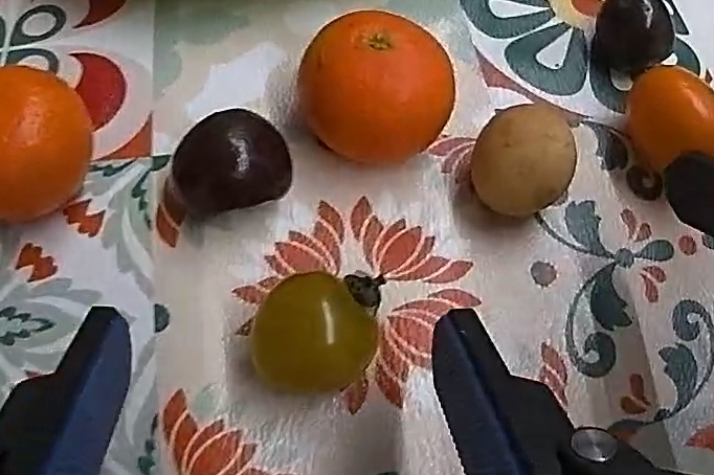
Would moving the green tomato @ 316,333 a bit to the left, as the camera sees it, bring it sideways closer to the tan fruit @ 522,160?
no
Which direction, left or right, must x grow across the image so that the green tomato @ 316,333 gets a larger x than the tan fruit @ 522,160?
left
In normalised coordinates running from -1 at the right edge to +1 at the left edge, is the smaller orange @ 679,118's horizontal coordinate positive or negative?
negative
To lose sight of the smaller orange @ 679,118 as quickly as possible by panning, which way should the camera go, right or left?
left
